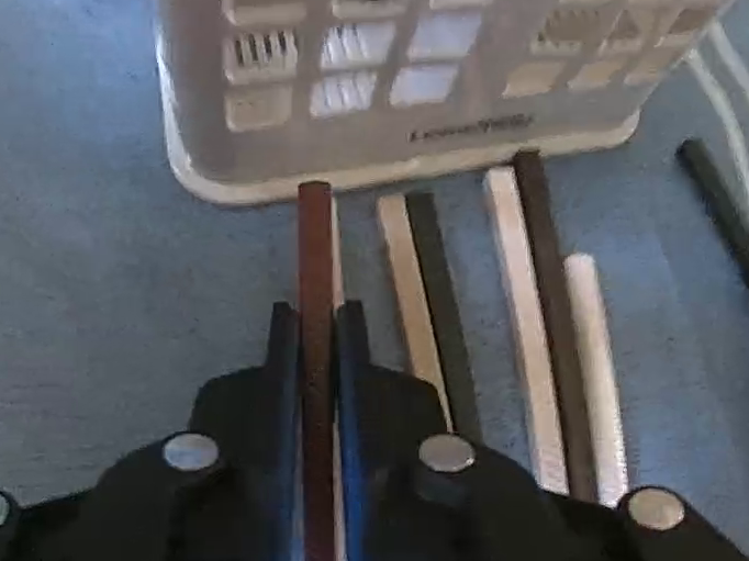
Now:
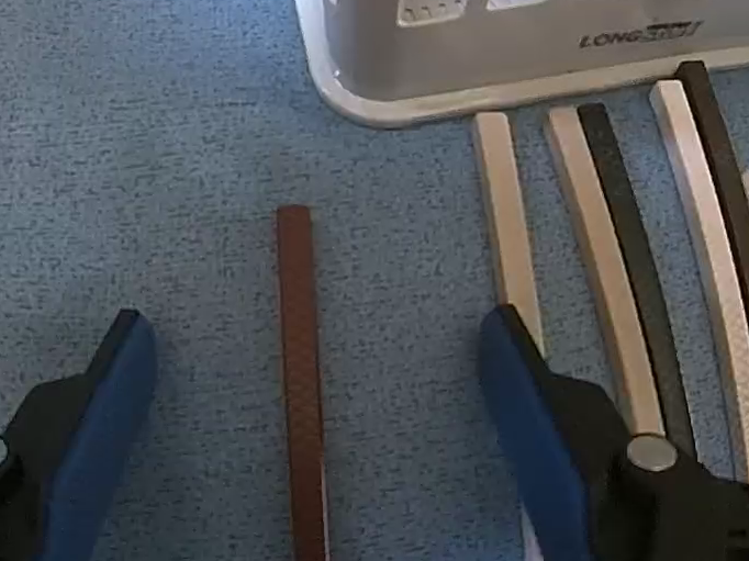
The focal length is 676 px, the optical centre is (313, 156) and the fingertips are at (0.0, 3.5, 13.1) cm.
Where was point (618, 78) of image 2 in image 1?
[453, 164]
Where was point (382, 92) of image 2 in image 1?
[224, 176]
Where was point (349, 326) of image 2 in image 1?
[178, 380]
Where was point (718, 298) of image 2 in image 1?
[528, 372]
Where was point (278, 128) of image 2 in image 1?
[132, 203]
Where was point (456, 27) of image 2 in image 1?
[283, 129]
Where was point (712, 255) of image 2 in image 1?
[525, 333]
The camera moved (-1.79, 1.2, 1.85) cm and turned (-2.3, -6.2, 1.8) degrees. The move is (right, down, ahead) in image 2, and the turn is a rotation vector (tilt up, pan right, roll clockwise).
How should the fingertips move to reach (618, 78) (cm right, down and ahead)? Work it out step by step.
Match in image 1: (453, 164)
Lens distortion: too large to triangulate
Depth ≈ 14.2 cm
Right of the camera ≈ 7.0 cm
Down from the camera ≈ -1.8 cm
Offset = (right, down, depth) - fingertips = (7.0, -1.8, 14.2) - (0.0, 3.5, 13.1) = (7.0, -5.3, 1.1) cm
Is that point where the fingertips would close? no
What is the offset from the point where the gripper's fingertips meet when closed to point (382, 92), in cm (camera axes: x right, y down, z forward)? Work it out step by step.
Match in image 1: (224, 176)
Lens distortion: small
Without the rotation = (224, 176) rotated by (2.3, 6.2, -1.8) degrees = (298, 150)
Parallax in x = 298 - 382 = -84 px
Pixels from centre = 298 - 313 = -15 px
Depth = (focal length * move right - pixels from centre * move ahead) / parallax = (676 * (-1.79) - (-15) * 1.85) / (-84) = (-1210.04 - (-27.75)) / (-84) = -1182.29 / (-84) = 14.1 cm
Right of the camera = (x - centre x) * depth / focal length = (382 - 313) * 14.1 / 676 = 1.4 cm
Down from the camera = (y - centre y) * depth / focal length = (92 - 156) * 14.1 / 676 = -1.3 cm
Offset = (right, down, depth) - fingertips = (1.4, -1.3, 14.1) - (0.0, 3.5, 13.1) = (1.4, -4.8, 1.0) cm
Is that point where the fingertips would close? no
